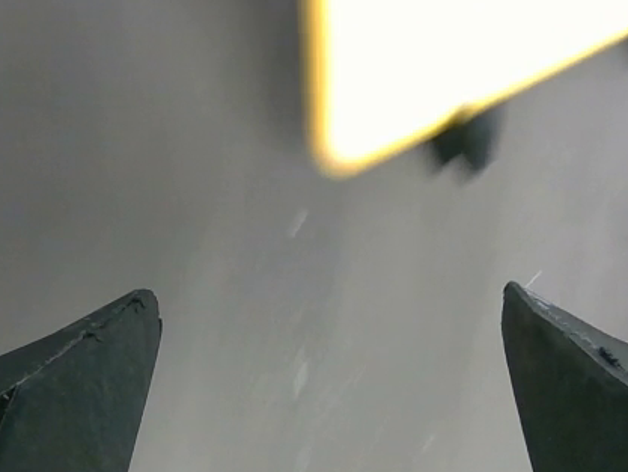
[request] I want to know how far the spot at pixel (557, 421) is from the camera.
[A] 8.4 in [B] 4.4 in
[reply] B
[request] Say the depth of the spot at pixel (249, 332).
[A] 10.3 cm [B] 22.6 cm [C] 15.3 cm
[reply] B
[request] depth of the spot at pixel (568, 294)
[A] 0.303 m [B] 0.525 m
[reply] A
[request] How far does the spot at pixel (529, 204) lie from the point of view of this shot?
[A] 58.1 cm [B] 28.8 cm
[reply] B
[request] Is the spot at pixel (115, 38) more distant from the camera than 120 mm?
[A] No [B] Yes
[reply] B
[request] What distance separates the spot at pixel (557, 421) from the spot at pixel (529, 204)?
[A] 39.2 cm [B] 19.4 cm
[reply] B
